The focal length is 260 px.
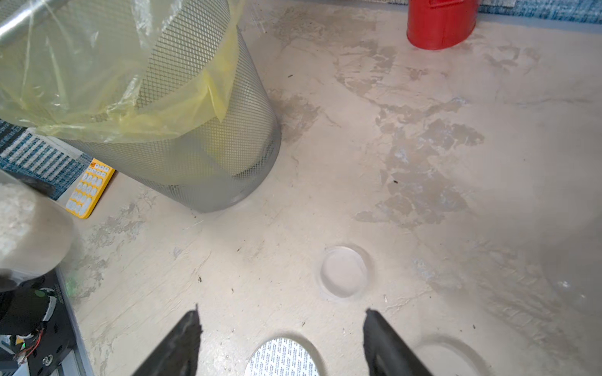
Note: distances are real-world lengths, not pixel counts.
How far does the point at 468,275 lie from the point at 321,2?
543 mm

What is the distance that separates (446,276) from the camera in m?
0.270

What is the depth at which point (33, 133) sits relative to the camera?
1.728ft

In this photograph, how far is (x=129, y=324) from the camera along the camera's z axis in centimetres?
35.0

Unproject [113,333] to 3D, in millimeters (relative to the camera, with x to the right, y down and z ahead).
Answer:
(-268, 193, 352)

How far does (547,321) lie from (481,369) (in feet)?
0.220

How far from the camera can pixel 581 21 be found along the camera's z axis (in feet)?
1.210

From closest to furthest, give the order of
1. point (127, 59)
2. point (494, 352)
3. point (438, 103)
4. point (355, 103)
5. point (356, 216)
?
1. point (127, 59)
2. point (494, 352)
3. point (356, 216)
4. point (438, 103)
5. point (355, 103)

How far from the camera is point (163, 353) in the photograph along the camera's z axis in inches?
2.80

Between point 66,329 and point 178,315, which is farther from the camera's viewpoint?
point 66,329

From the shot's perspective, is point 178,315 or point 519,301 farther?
point 178,315

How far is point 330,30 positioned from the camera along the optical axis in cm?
49.8

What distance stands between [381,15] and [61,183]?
2.646 feet

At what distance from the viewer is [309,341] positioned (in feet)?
0.915

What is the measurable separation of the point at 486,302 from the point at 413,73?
292mm

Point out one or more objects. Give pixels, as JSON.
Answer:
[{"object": "loose clear lid", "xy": [344, 271]}]

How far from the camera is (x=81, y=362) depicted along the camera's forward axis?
34.8 cm

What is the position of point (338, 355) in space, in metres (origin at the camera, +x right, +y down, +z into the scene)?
(0.036, 0.156, 0.266)
